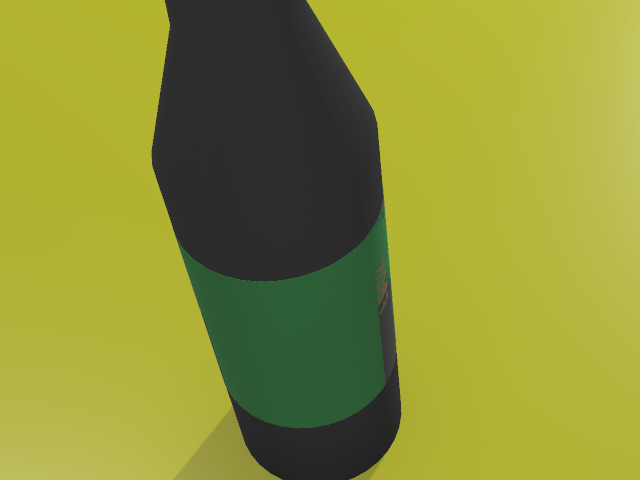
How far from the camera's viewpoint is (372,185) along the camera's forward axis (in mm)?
248

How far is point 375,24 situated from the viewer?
0.506 meters

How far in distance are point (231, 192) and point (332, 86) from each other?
0.035 meters

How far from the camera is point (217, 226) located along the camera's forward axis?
236 millimetres

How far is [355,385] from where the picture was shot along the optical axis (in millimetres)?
296

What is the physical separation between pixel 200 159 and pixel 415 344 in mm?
167

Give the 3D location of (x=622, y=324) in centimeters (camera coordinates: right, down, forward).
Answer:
(11.6, 3.2, 36.5)

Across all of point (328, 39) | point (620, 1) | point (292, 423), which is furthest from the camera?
point (620, 1)

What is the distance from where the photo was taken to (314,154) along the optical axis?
227 mm

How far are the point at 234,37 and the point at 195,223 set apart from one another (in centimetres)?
5.3

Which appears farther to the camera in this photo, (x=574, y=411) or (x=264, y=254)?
(x=574, y=411)

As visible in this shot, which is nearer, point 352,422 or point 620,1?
point 352,422

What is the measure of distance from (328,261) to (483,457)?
0.124m

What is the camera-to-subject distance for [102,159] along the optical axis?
45.9cm

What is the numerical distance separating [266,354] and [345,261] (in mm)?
41

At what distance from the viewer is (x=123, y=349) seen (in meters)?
0.383

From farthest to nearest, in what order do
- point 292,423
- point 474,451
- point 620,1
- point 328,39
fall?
1. point 620,1
2. point 474,451
3. point 292,423
4. point 328,39

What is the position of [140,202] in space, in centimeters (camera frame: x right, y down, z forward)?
(-8.2, -1.7, 43.7)

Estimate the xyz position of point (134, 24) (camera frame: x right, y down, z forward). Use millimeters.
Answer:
(-103, -119, 530)

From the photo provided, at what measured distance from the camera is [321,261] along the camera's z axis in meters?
0.248

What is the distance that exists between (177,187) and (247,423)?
0.368 ft

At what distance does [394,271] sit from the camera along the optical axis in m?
0.395

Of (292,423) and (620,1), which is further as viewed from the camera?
(620,1)
